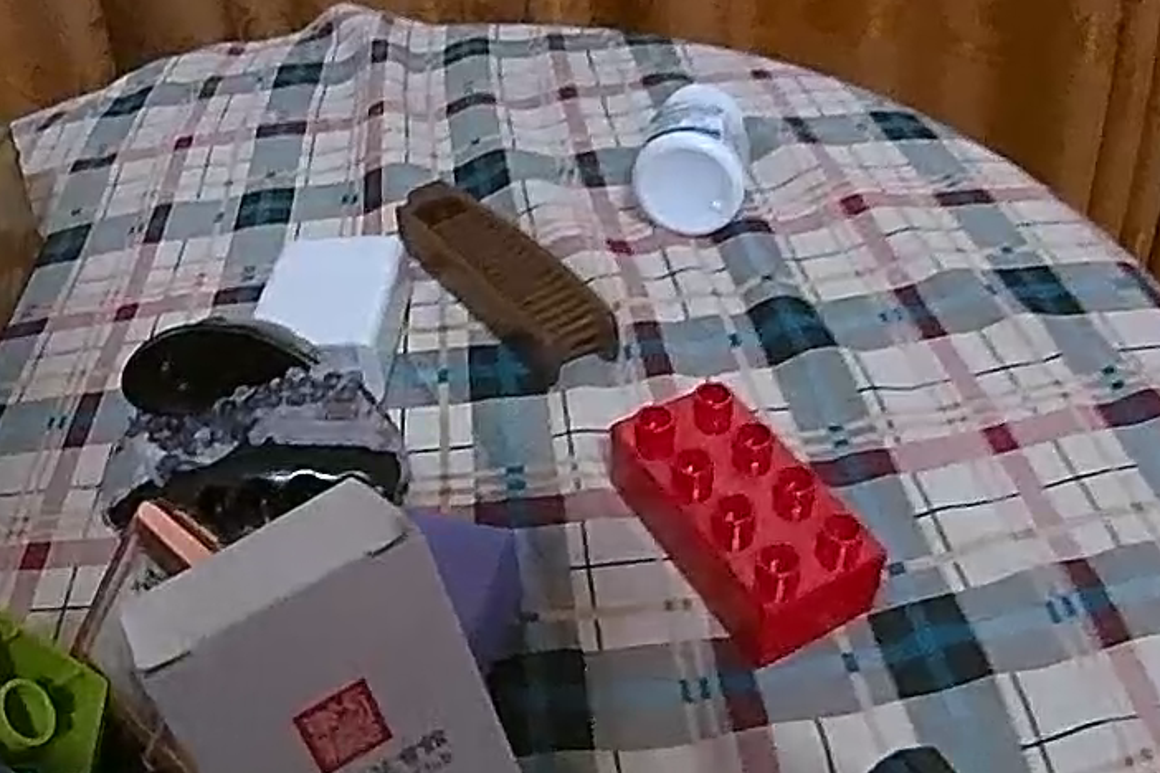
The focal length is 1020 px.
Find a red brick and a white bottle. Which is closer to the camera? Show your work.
Red brick: pixel (749, 539), depth ≈ 19.6 cm
White bottle: pixel (694, 167), depth ≈ 29.4 cm
Compare the depths: 19.6 < 29.4
Closer to the camera: red brick
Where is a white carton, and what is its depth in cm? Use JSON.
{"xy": [361, 745], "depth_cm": 13.1}
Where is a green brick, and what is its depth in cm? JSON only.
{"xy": [5, 704], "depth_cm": 17.5}
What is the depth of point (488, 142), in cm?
36.2
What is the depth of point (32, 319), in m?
0.331
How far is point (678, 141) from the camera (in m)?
0.291
